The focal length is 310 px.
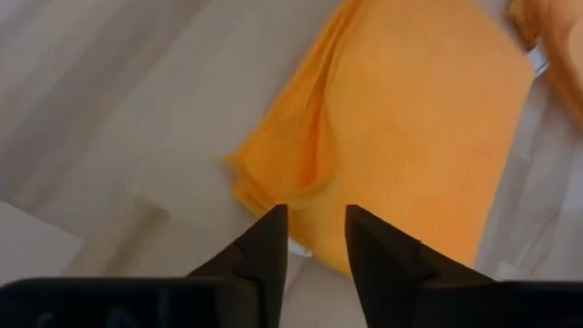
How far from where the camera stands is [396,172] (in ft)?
0.554

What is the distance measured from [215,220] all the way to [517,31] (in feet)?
0.885

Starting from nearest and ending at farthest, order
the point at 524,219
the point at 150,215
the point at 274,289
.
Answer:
the point at 274,289 → the point at 150,215 → the point at 524,219

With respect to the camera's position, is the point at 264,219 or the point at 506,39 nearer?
the point at 264,219

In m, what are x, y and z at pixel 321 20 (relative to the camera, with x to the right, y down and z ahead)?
(0.016, -0.078, 0.166)

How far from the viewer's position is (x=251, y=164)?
0.142 metres

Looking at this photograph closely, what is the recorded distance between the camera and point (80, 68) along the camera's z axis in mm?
123

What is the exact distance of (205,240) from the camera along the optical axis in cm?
13.4

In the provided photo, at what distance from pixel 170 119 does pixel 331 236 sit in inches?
3.61

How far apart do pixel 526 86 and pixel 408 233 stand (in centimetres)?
15.2

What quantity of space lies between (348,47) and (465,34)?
96 mm

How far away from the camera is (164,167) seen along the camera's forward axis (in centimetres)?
13.1

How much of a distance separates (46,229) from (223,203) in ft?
0.219

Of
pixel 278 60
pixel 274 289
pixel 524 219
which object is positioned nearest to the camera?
pixel 274 289

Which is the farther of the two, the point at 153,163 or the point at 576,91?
the point at 576,91

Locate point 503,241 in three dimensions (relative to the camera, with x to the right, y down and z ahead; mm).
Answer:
(146, 53, 206)

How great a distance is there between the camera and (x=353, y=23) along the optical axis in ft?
0.559

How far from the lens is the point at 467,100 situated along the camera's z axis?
19.6cm

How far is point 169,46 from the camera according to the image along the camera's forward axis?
5.35 inches

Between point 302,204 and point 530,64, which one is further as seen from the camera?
point 530,64

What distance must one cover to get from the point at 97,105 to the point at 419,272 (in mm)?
130

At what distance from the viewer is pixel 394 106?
17.4 cm

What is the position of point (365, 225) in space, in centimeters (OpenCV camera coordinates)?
(2.1, 1.7, 8.6)
